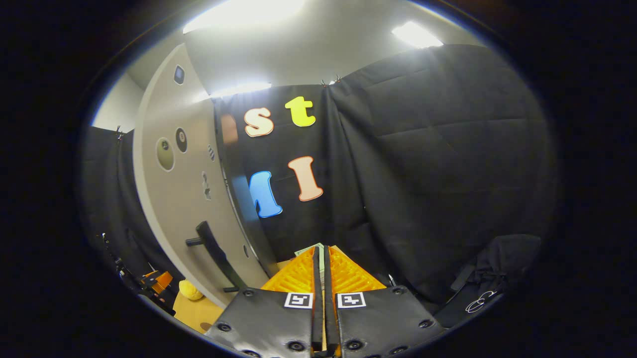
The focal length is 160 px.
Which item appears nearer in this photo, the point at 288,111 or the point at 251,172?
the point at 251,172

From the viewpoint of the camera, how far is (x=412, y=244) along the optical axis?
0.824 metres

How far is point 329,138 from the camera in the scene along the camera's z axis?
104.9 cm

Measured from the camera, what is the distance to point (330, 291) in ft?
0.244

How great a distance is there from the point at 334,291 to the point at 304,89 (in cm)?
132.1

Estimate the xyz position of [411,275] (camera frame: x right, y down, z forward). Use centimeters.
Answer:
(66.7, 75.7, 81.8)

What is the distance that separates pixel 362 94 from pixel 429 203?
863mm

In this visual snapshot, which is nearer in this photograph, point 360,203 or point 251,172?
point 251,172

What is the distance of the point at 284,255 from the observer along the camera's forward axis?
0.901 m

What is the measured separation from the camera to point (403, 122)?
28.74 inches

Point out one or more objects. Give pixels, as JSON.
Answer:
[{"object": "long black bar handle", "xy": [214, 253]}]

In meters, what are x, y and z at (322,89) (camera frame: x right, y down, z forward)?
(0.023, -0.856, 1.075)

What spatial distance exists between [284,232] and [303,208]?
0.694 feet

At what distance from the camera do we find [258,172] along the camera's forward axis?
33.99 inches

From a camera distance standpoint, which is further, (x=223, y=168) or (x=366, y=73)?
(x=366, y=73)

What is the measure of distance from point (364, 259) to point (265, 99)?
1.532m

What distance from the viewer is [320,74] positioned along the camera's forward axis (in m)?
1.047

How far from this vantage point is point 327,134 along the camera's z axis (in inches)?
41.56
